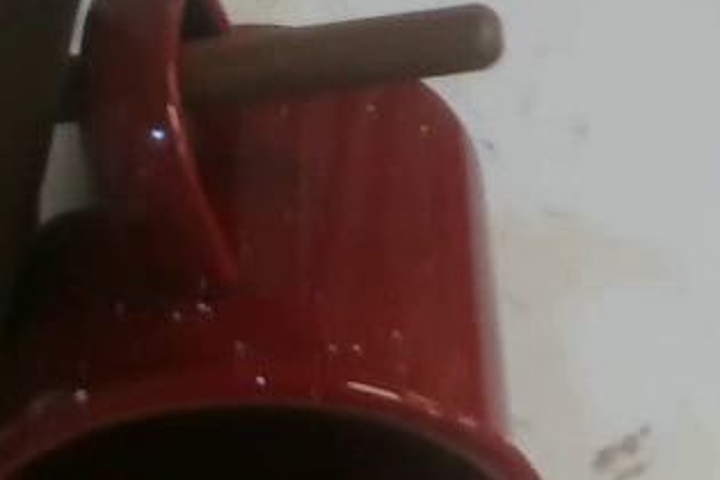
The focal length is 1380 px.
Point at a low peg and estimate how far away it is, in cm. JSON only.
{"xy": [341, 46], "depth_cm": 19.6}
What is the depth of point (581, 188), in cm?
42.1
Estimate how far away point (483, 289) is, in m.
0.24
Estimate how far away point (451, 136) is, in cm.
25.5
